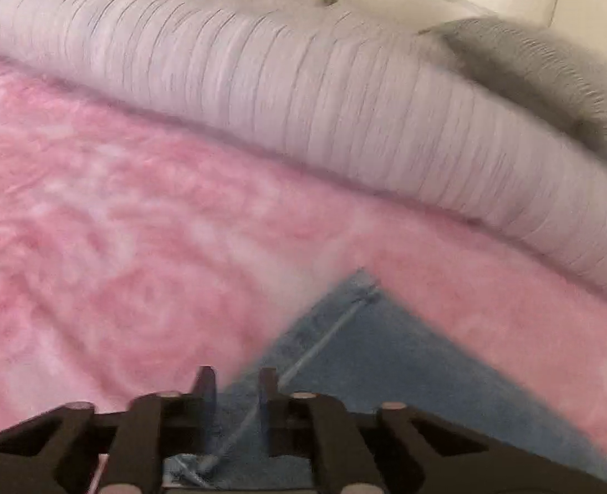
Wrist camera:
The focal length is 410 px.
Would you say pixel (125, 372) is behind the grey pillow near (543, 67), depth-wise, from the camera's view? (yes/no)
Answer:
No
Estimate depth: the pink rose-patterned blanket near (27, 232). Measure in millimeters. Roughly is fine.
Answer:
219 mm
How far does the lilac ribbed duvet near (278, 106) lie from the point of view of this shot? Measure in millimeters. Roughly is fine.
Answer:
335 mm
